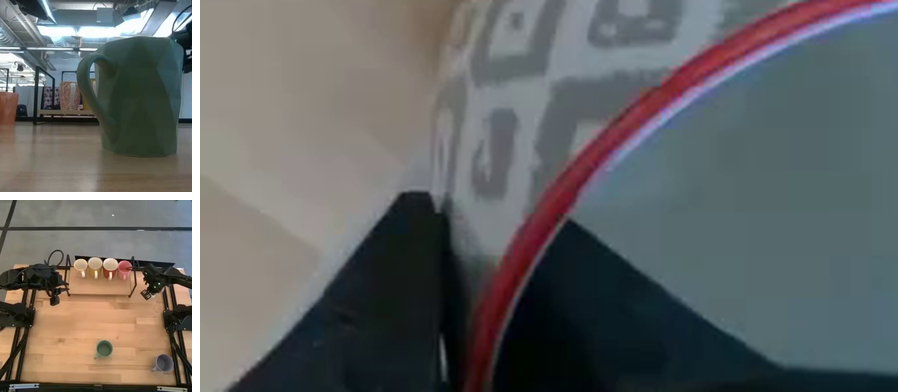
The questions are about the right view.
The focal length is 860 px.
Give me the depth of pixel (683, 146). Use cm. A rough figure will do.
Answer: 12 cm
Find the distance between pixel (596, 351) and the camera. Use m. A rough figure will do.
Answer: 0.07 m
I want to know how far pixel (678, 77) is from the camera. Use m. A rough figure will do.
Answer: 0.07 m
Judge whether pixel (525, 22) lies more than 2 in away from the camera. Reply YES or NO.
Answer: YES
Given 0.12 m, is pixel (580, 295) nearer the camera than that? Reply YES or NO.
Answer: YES
